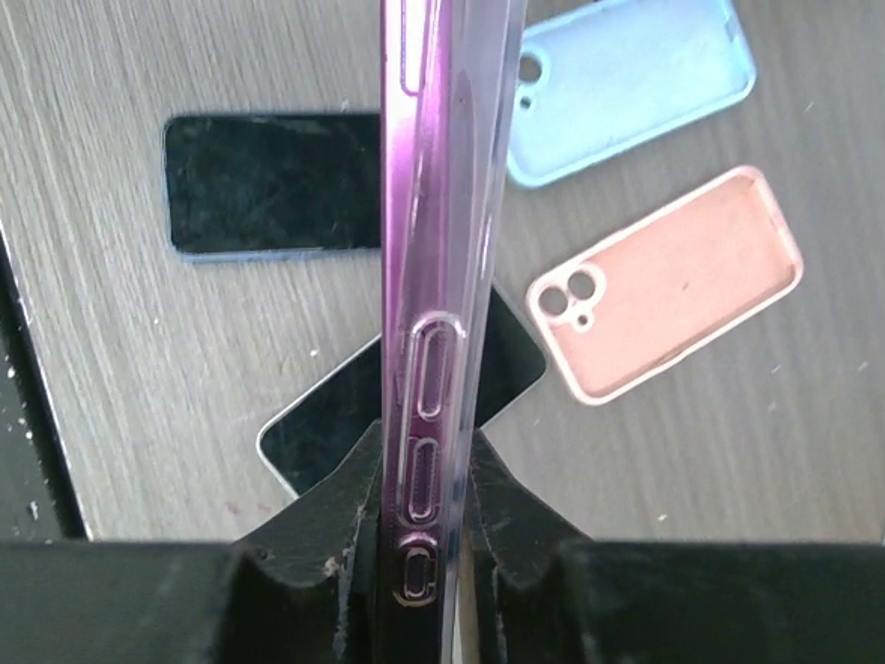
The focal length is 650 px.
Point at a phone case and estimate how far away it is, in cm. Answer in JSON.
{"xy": [633, 304], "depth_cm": 35.4}
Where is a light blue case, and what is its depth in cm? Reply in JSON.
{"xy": [640, 63], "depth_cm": 35.2}
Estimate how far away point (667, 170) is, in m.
0.359
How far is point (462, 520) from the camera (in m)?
0.092
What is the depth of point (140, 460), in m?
0.319
